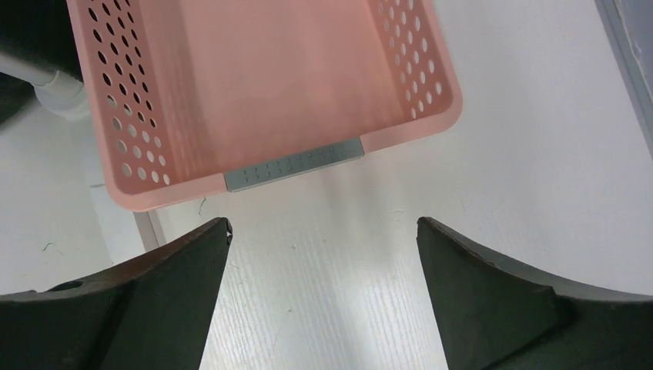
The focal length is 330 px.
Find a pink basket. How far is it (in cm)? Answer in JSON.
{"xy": [234, 84], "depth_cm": 27.7}
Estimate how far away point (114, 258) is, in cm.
25.5
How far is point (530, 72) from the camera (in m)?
0.28
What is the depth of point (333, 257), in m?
0.27
